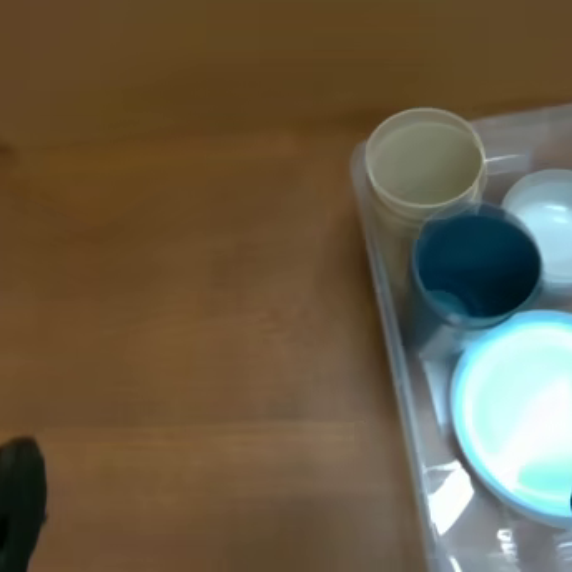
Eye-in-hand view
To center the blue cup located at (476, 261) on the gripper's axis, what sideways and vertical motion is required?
right by 5.4 inches, then down by 4.7 inches
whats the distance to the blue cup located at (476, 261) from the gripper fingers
15.4 inches
